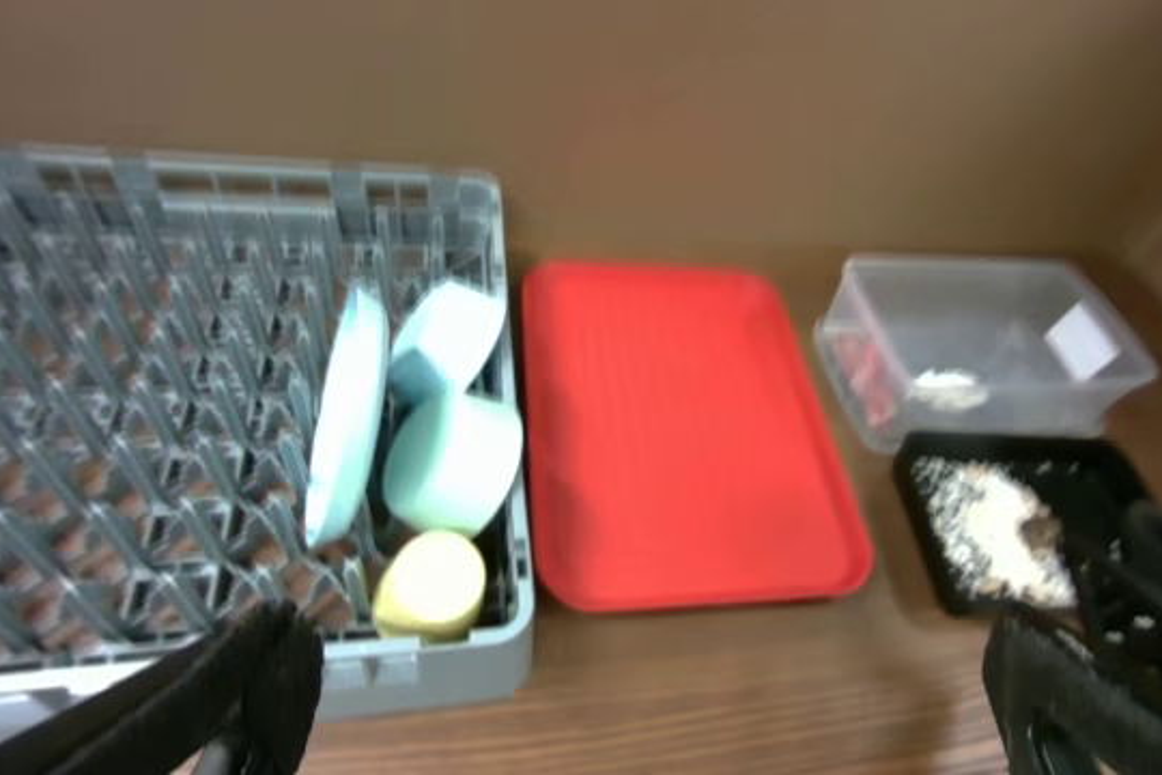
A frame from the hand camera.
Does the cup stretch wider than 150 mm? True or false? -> False.
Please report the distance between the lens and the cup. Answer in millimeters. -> It's roughly 438 mm from the lens.
